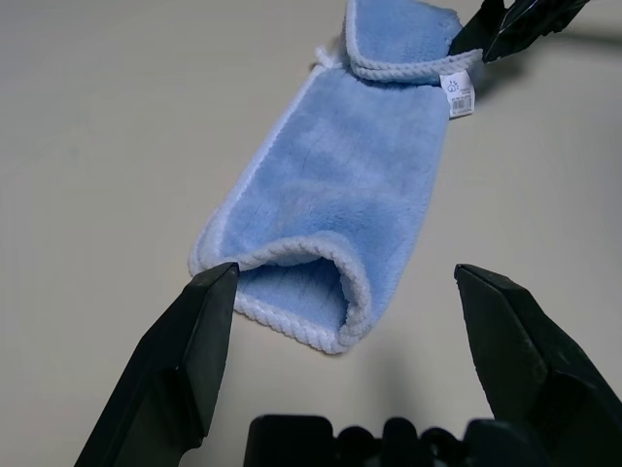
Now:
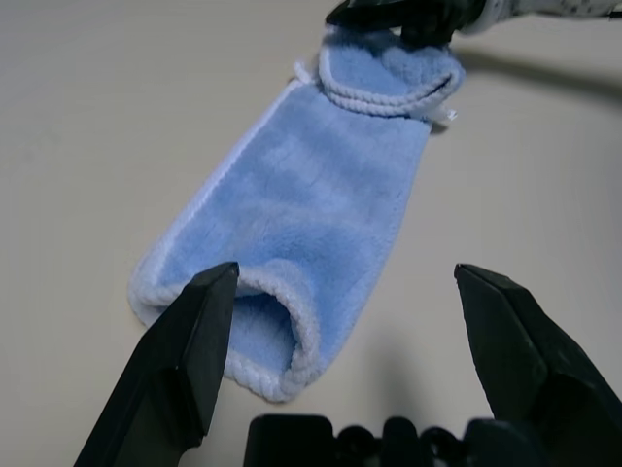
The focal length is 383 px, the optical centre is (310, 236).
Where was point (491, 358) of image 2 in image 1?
on the gripper
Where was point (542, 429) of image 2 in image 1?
on the gripper
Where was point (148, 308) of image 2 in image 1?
hidden
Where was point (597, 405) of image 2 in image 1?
on the gripper
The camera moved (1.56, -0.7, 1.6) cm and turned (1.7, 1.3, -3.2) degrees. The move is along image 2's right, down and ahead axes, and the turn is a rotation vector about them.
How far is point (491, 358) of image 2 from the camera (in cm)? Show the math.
Match in image 1: it moves with the camera, so can't triangulate
Estimated depth ≈ 9.3 cm
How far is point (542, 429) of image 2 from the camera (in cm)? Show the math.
Match in image 1: it moves with the camera, so can't triangulate
Estimated depth ≈ 7.6 cm
